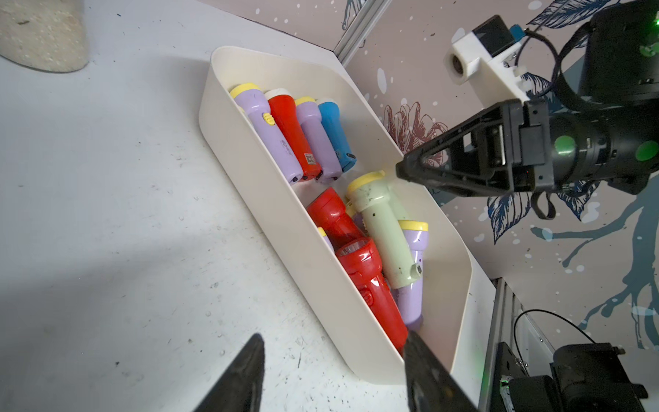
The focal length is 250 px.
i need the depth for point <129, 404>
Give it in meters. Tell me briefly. The distance between the lens and point <129, 404> is 0.149 m.
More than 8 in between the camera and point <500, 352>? yep
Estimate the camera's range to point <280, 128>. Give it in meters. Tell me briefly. The depth of point <280, 128> is 0.319 m.
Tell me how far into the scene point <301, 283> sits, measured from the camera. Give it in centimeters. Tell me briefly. The distance from the camera to point <301, 283> is 23.7 cm.
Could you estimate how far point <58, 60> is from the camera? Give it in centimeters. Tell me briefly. Seen from the camera, point <58, 60> lies at a depth of 20.5 cm.
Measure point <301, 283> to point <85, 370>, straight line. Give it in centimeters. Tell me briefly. Going straight from point <301, 283> to point <85, 370> covers 14.8 cm.
